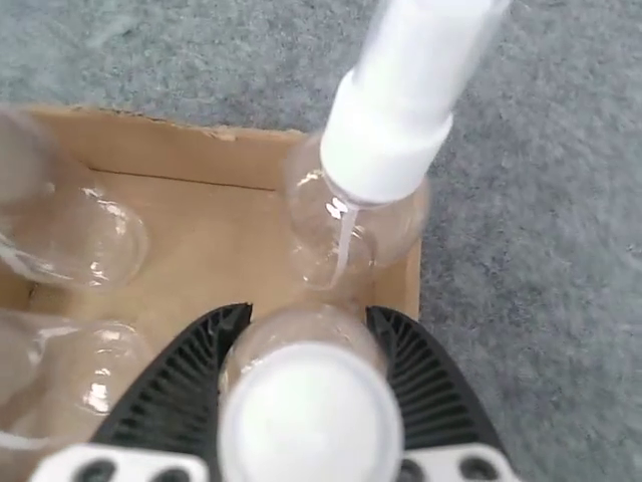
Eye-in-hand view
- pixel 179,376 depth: 0.097 m
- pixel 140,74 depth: 0.264 m
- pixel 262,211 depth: 0.242 m
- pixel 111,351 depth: 0.209 m
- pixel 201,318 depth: 0.118 m
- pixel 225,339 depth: 0.114 m
